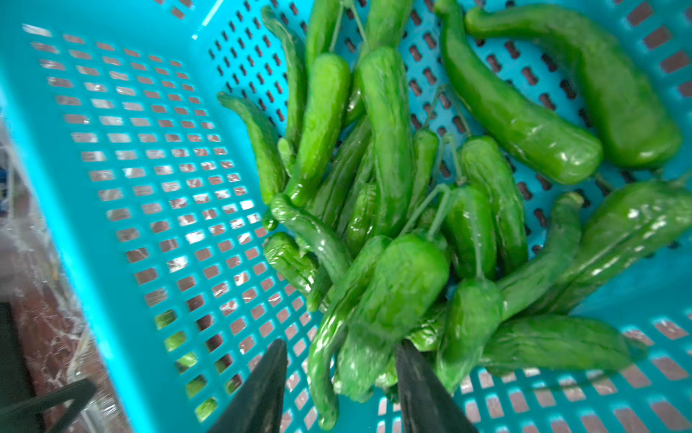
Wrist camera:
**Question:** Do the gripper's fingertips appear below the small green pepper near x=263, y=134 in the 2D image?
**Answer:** yes

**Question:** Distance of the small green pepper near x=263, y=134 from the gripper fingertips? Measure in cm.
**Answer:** 13.2 cm

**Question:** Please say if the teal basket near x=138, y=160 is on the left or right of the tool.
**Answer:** left

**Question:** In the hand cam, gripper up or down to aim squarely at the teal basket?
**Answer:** up

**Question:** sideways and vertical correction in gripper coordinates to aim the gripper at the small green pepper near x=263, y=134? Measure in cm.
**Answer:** 5.4 cm left, then 5.9 cm up

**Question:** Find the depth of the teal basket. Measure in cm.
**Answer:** 13.8 cm

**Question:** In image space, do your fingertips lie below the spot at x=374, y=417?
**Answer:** no

